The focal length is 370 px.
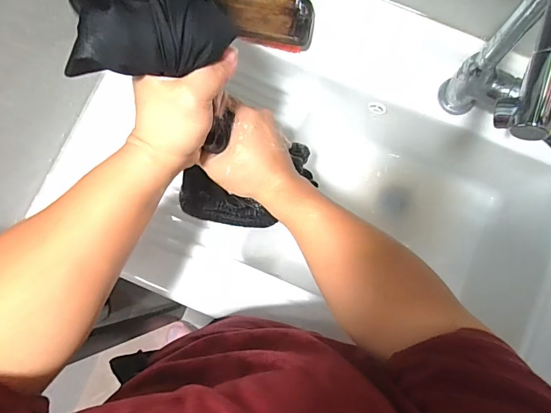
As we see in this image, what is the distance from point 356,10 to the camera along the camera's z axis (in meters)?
0.509

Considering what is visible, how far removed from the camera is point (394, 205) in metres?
0.623

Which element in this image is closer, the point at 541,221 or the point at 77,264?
the point at 77,264

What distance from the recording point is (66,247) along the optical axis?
10.33 inches

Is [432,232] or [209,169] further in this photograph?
[432,232]

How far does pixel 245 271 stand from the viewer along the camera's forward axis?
500 mm

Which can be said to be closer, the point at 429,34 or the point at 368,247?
the point at 368,247

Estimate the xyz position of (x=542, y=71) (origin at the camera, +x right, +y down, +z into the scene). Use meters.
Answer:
(0.178, -0.090, 0.235)

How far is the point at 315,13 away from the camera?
0.521m

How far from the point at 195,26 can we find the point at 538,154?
18.19 inches

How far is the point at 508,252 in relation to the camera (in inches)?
20.66

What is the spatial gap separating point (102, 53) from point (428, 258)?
21.39 inches

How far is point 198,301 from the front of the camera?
0.475 m

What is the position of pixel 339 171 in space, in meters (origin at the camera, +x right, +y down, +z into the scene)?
(0.111, -0.059, 0.632)

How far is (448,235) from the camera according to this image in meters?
0.590

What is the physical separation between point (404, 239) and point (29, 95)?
550 mm

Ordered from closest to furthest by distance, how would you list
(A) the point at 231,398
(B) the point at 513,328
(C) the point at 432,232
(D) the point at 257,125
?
1. (A) the point at 231,398
2. (D) the point at 257,125
3. (B) the point at 513,328
4. (C) the point at 432,232

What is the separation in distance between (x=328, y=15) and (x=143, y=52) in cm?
34.9

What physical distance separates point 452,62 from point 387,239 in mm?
296

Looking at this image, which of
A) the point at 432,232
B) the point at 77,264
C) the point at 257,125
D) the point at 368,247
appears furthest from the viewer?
the point at 432,232

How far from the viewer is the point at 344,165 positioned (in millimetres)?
625

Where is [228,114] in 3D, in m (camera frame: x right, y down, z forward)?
(-0.039, -0.081, 0.341)

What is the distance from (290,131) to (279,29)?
0.135m
